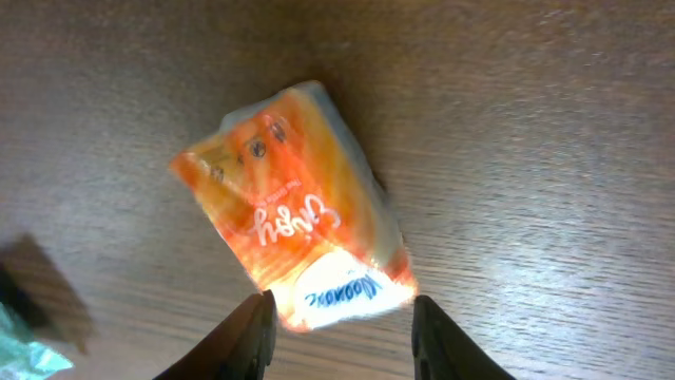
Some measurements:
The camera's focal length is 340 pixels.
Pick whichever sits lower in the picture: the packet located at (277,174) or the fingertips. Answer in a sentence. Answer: In the picture, the fingertips appear lower than the packet located at (277,174).
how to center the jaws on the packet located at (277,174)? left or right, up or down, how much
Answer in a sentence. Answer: To face the packet head-on, the hand should translate 17 mm left and 32 mm up.
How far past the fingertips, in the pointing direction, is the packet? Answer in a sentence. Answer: The forward distance from the fingertips along the tool axis to the packet is 23 mm.
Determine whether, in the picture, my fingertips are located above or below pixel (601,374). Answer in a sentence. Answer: In the picture, the fingertips are above pixel (601,374).
